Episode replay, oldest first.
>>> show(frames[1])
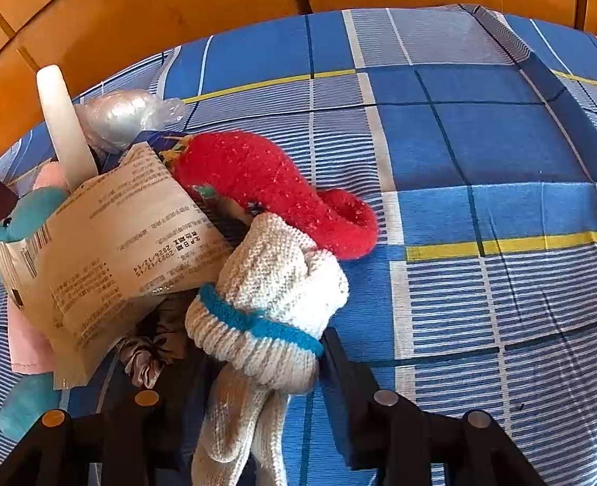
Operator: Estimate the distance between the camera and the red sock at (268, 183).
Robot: The depth is 0.12 meters.
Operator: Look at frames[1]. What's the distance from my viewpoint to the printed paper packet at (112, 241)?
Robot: It's 0.11 meters away.
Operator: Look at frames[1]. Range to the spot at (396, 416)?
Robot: The spot at (396, 416) sits about 0.07 meters away.
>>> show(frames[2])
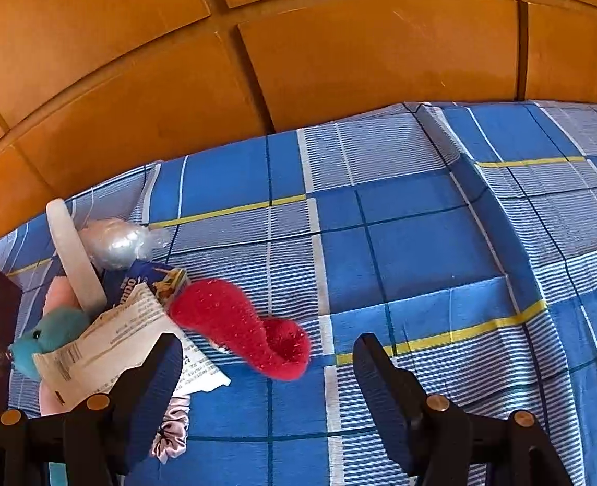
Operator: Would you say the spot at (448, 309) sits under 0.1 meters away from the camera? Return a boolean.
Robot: False
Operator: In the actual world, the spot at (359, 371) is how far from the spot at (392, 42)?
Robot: Roughly 0.36 meters in a straight line.
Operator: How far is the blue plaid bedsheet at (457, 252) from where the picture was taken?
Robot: Approximately 0.21 meters.
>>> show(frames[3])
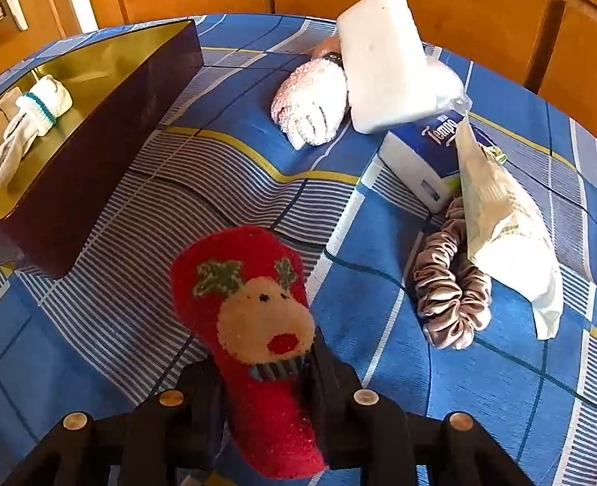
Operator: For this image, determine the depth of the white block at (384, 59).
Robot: 0.16 meters, roughly.
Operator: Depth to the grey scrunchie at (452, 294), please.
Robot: Approximately 0.12 meters.
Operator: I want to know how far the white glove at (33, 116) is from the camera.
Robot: It's roughly 0.20 meters from the lens.
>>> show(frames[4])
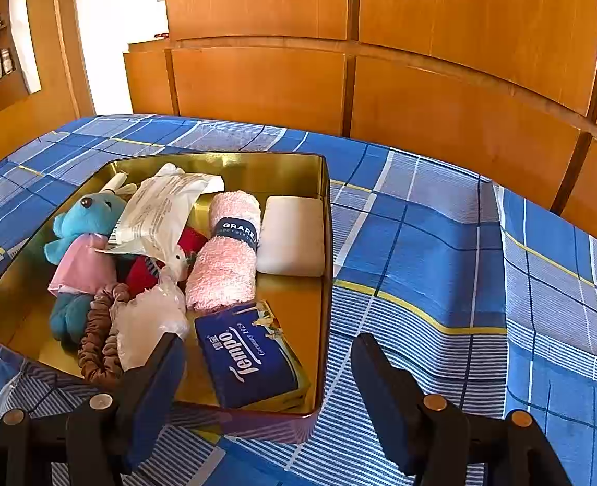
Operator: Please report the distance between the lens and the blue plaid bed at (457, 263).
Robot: Somewhere near 0.29 meters.
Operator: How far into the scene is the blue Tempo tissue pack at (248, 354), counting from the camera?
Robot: The depth is 0.18 meters.
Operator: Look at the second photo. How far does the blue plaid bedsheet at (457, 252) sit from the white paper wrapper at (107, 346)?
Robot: Close to 0.24 meters.
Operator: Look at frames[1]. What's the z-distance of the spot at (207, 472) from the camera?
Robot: It's roughly 0.08 meters from the lens.
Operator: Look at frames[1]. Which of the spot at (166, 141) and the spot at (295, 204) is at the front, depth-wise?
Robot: The spot at (295, 204) is closer to the camera.
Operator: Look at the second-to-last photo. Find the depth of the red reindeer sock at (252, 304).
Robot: About 0.09 meters from the camera.
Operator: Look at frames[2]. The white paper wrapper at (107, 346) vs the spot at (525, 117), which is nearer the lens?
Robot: The white paper wrapper at (107, 346), it seems.
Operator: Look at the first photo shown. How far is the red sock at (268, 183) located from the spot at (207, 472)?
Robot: About 0.10 meters apart.
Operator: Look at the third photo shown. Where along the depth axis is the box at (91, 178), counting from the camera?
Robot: Depth: 0.15 meters.
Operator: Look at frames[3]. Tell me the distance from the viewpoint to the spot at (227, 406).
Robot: Around 0.09 meters.
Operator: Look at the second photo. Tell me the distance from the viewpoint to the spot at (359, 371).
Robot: It's roughly 0.10 meters from the lens.
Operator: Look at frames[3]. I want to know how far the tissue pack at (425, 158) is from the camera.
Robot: It's roughly 0.16 meters from the lens.
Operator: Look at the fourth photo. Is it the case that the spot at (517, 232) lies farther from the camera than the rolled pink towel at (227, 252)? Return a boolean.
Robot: True
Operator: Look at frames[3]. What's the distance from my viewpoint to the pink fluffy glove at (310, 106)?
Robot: About 0.18 meters from the camera.
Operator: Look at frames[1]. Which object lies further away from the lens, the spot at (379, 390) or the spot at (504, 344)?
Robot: The spot at (504, 344), by depth.
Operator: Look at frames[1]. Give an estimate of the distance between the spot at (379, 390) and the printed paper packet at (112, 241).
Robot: About 0.11 meters.
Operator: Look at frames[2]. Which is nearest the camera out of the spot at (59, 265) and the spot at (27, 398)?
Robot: The spot at (27, 398) is closer to the camera.
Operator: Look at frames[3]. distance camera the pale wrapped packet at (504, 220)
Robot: Somewhere near 0.10 meters.
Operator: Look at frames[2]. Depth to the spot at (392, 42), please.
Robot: 0.31 meters or so.
